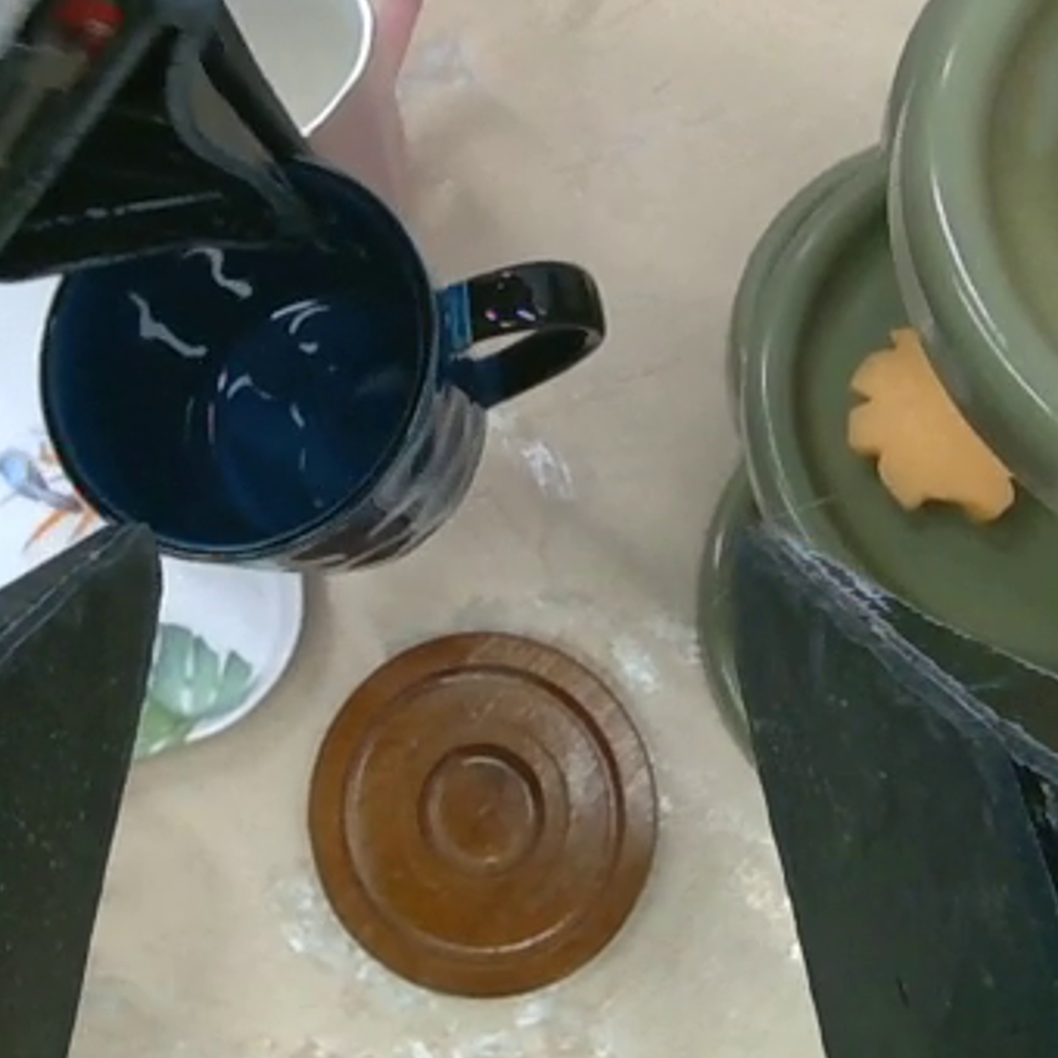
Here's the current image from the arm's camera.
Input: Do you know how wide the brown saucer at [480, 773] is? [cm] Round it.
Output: I'd say 11cm.
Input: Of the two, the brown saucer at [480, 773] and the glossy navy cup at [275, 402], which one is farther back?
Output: The brown saucer is further.
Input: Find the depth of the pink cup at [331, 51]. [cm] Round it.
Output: 40cm from the camera.
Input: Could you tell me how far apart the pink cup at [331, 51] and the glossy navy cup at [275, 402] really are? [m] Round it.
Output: My estimate is 0.15m.
